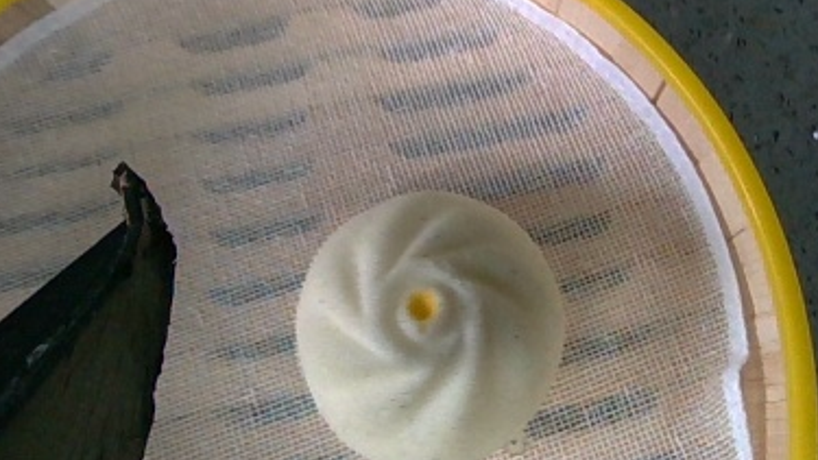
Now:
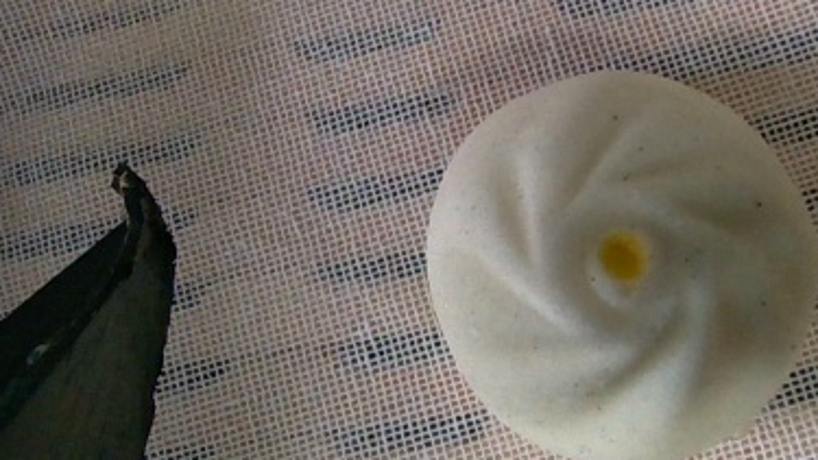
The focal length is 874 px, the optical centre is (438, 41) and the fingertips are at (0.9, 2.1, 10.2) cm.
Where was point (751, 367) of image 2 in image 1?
[513, 384]
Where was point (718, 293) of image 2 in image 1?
[486, 330]
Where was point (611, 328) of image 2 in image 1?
[414, 355]
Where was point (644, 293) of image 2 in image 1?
[435, 330]
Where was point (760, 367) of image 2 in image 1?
[519, 384]
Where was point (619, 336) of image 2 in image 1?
[419, 360]
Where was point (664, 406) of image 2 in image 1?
[452, 412]
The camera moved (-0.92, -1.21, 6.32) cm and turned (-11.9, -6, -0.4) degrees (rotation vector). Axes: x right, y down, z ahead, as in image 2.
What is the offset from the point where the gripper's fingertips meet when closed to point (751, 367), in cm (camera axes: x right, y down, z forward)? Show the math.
In image 1: (513, 384)
Lens distortion: small
Corrected for the turn = (513, 384) rotated by (11.9, 6, 0.4) degrees = (598, 192)
Shift in y = 192 − 367 = -175 px
Pixels from centre = 192 − 41 = 151 px
Depth = (focal length × move down − pixels from centre × move ahead) / shift = (874 × (-1.21) − 151 × 6.32) / (-175) = (-1057.54 − 954.32) / (-175) = -2011.86 / (-175) = 11.5 cm
Right of the camera = (x − centre x) × depth / focal length = (751 − 438) × 11.5 / 874 = 4.1 cm
Down from the camera = (y − centre y) × depth / focal length = (367 − 41) × 11.5 / 874 = 4.3 cm
From the fingertips = (right, down, depth) − fingertips = (4.1, 4.3, 11.5) − (0.9, 2.1, 10.2) = (3.2, 2.2, 1.3) cm
If I closed now, would that point be between the fingertips? no
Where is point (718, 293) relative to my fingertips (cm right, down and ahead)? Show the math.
In image 1: (486, 330)
Lens distortion: small
Corrected for the turn = (486, 330) rotated by (11.9, 6, 0.4) degrees = (573, 141)
Shift in y = 141 − 293 = -152 px
Pixels from centre = 141 − 41 = 100 px
Depth = (focal length × move down − pixels from centre × move ahead) / shift = (874 × (-1.21) − 100 × 6.32) / (-152) = (-1057.54 − 632) / (-152) = -1689.54 / (-152) = 11.1 cm
Right of the camera = (x − centre x) × depth / focal length = (718 − 438) × 11.1 / 874 = 3.6 cm
Down from the camera = (y − centre y) × depth / focal length = (293 − 41) × 11.1 / 874 = 3.2 cm
From the fingertips = (right, down, depth) − fingertips = (3.6, 3.2, 11.1) − (0.9, 2.1, 10.2) = (2.7, 1.1, 0.9) cm
If I closed now, would that point be between the fingertips? maybe
